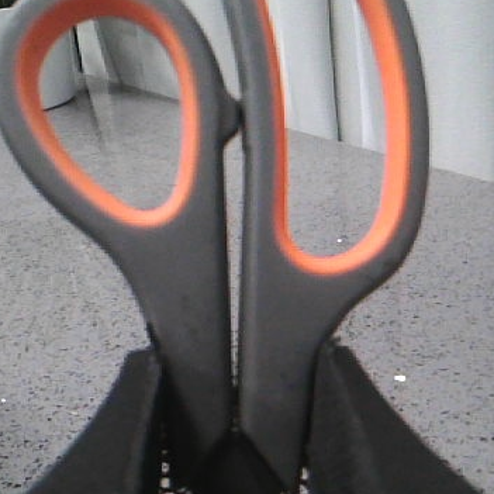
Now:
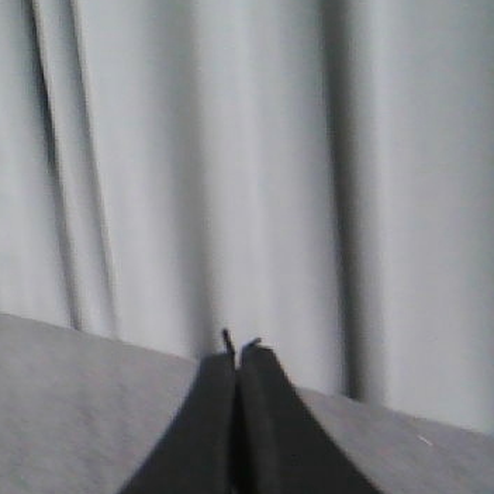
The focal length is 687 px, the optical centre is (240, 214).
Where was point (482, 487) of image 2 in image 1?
out of view
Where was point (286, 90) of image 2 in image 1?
out of view
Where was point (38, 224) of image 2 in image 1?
[299, 1]
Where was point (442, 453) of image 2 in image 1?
out of view
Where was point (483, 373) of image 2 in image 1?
out of view
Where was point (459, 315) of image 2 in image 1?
out of view
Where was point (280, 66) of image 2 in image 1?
out of view
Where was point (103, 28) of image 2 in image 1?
out of view
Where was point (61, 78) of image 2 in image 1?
out of view
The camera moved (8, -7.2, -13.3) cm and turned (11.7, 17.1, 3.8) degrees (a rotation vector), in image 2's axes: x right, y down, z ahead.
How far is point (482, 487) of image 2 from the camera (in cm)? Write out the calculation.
Match in image 1: out of view, so can't triangulate
Depth by eye ≈ 45.4 cm
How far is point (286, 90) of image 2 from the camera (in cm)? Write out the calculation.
Match in image 1: out of view, so can't triangulate
Depth by eye ≈ 54.0 cm
